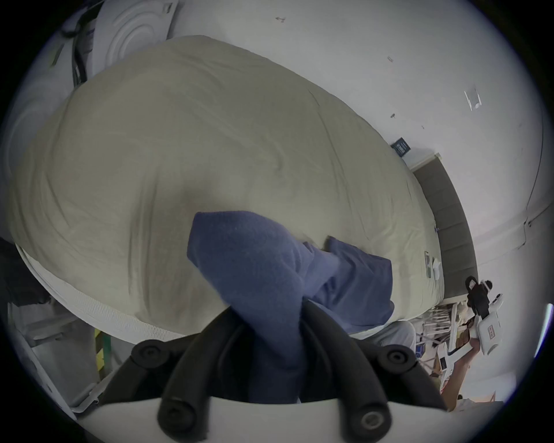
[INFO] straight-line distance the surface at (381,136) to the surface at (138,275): 1465 millimeters
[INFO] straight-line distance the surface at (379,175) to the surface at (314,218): 451 millimeters
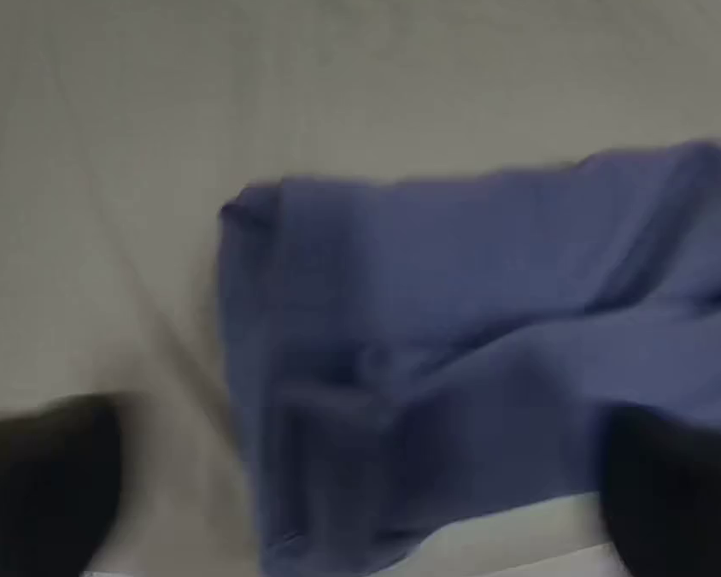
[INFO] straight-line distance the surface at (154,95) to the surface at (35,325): 125 millimeters
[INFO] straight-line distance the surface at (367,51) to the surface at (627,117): 149 millimeters
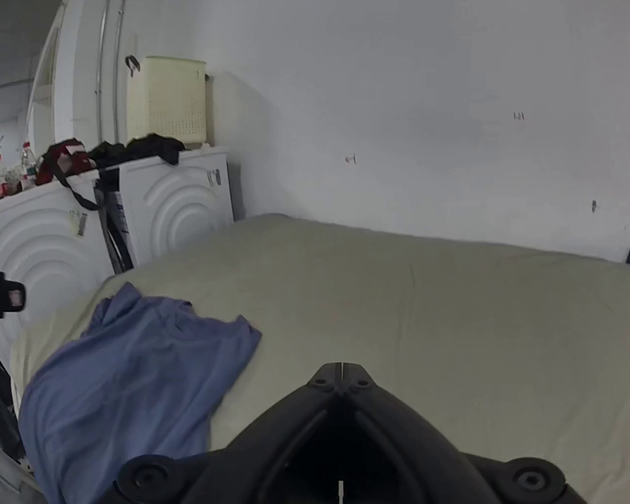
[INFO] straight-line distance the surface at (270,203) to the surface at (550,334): 1235 millimeters
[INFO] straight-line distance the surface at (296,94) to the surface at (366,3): 493 millimeters
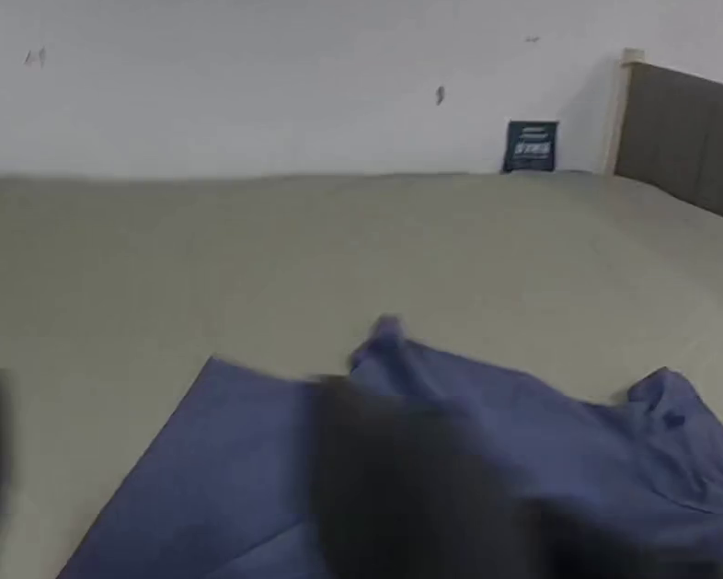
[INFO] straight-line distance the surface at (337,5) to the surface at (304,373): 855 millimeters
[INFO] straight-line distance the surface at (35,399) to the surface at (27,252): 330 millimeters
